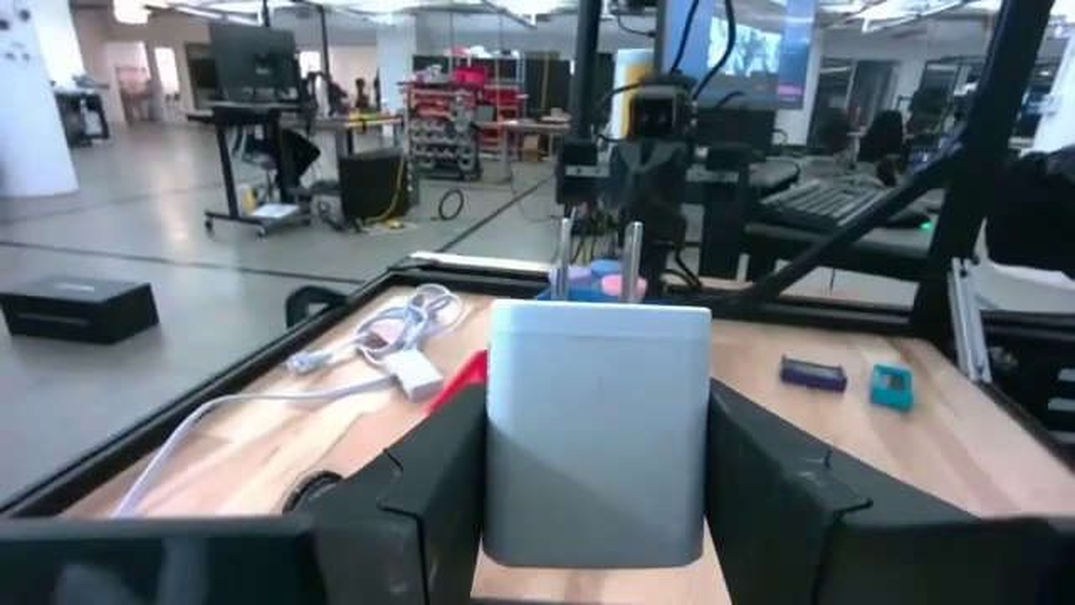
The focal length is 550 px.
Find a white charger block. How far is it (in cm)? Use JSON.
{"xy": [598, 367], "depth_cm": 9.0}
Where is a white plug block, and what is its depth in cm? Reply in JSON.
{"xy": [420, 378], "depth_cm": 52.0}
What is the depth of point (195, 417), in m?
0.43
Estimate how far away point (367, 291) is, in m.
0.73
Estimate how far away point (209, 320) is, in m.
2.75
